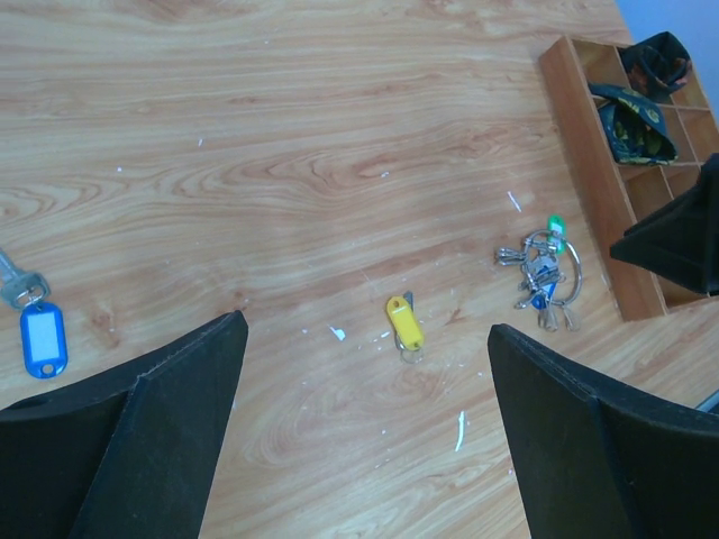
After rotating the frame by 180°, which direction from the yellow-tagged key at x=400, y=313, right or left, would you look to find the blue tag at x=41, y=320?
right

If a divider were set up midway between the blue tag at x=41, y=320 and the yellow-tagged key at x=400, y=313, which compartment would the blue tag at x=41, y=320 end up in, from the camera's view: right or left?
left

